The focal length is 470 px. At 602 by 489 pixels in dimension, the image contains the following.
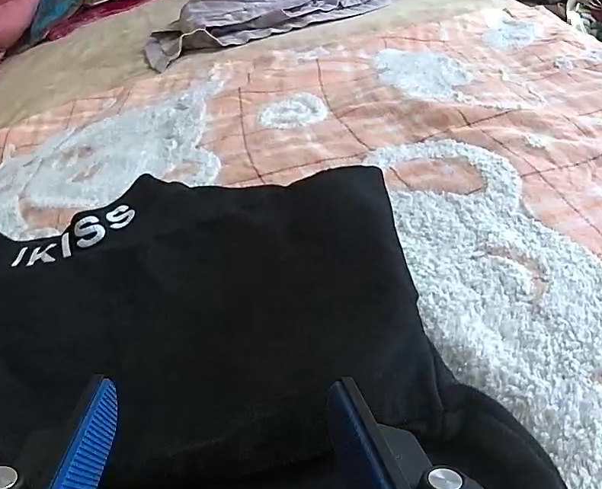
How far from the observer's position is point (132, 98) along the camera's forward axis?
517mm

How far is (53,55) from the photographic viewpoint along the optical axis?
1053mm

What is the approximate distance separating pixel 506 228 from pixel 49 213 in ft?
1.086

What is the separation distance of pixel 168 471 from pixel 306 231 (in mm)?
133

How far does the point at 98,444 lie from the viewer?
0.308ft

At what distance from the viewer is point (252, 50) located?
59.1 centimetres

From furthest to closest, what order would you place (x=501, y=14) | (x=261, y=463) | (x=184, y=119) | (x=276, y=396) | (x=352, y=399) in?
1. (x=501, y=14)
2. (x=184, y=119)
3. (x=276, y=396)
4. (x=261, y=463)
5. (x=352, y=399)

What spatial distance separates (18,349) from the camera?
0.681 feet

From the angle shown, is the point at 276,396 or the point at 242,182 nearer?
the point at 276,396

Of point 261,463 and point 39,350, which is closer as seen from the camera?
point 261,463

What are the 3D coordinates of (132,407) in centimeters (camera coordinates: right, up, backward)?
(-6.8, -6.7, -17.5)

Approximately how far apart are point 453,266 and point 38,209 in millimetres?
325

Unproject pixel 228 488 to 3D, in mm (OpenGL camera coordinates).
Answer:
(-23, -84, -145)

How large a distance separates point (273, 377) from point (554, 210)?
0.182 m

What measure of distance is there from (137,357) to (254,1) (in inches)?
25.19

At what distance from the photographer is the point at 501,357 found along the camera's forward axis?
175 mm

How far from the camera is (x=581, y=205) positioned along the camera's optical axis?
0.237 m

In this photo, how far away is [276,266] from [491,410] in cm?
12.1

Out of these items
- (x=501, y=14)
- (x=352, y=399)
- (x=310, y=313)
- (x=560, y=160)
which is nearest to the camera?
(x=352, y=399)

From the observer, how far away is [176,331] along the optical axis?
206 millimetres

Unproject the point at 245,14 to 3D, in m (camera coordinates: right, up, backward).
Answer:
(-0.073, 0.352, -0.653)

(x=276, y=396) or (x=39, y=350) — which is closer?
(x=276, y=396)

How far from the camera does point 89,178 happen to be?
375 mm
